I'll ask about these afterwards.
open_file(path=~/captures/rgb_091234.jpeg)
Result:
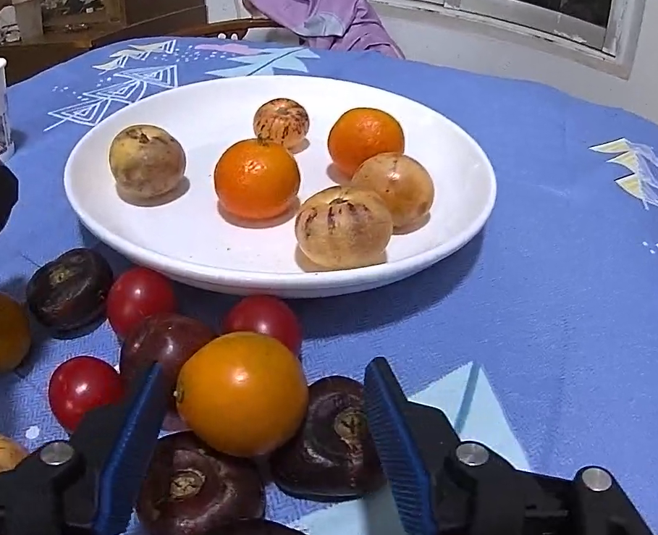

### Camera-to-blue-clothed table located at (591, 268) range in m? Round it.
0.25

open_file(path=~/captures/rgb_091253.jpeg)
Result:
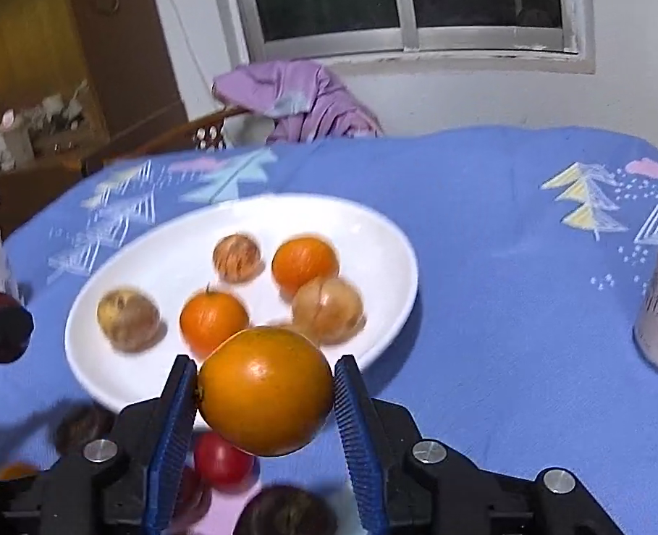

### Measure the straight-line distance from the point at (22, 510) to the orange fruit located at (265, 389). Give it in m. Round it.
0.06

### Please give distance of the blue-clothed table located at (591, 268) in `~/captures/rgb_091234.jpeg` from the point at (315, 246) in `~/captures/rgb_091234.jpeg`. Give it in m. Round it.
0.18

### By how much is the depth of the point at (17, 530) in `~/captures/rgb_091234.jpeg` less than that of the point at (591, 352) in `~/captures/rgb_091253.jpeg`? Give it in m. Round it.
0.21

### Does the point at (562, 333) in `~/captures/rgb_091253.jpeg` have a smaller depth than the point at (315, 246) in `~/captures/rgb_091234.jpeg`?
No.

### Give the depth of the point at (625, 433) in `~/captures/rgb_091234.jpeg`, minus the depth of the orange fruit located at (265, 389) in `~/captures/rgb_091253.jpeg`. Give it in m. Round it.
0.05

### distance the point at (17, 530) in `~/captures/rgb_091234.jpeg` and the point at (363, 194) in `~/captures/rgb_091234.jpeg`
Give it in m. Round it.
0.18

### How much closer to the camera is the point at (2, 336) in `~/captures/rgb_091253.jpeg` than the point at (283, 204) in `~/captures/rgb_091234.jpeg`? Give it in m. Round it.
0.06

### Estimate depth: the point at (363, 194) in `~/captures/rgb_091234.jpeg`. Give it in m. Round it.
0.20

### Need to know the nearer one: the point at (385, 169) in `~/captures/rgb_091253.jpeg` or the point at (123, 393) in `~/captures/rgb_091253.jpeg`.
point at (123, 393) in `~/captures/rgb_091253.jpeg`

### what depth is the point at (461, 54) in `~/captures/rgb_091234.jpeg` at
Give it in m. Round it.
1.18

